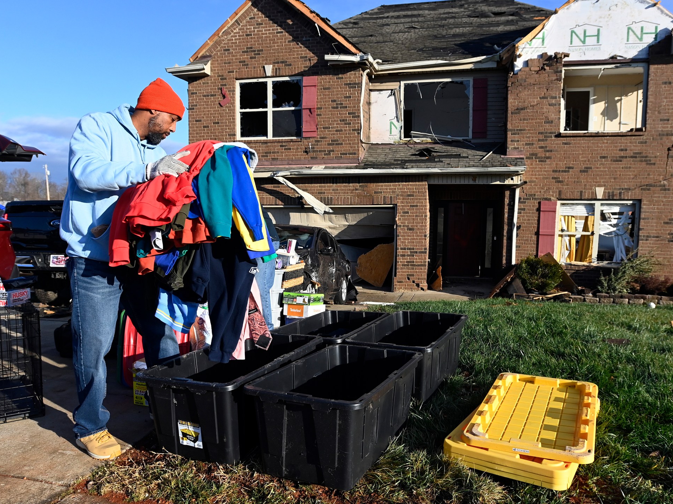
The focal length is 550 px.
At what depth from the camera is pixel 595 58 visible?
12112mm

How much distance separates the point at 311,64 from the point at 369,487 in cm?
1172

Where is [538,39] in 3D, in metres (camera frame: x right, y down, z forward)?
(4.51, -4.76, 12.25)

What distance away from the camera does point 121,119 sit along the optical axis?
3.22 m

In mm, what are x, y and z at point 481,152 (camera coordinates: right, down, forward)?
(3415, -2337, 12877)

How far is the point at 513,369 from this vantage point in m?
4.41

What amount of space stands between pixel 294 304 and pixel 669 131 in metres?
10.5

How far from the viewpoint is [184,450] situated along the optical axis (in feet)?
9.86

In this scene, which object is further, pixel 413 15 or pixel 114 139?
pixel 413 15

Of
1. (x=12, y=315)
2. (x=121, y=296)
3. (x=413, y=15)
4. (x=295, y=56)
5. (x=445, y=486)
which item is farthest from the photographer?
(x=413, y=15)

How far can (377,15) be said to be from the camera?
644 inches

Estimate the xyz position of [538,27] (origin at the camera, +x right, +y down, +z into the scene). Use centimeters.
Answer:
(446, -498, 1213)

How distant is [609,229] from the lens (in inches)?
494

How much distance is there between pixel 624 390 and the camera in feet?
12.5

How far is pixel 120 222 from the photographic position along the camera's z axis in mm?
2924

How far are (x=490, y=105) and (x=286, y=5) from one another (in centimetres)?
544

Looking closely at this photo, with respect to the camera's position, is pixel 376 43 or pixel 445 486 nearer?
pixel 445 486

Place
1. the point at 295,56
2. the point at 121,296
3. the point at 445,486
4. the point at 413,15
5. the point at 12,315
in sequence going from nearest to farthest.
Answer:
the point at 445,486, the point at 121,296, the point at 12,315, the point at 295,56, the point at 413,15

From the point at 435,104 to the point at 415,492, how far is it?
1416 centimetres

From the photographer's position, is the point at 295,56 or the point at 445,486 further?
the point at 295,56

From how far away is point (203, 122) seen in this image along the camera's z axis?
1367 cm

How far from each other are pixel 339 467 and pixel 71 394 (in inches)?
106

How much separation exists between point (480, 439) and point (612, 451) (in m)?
0.84
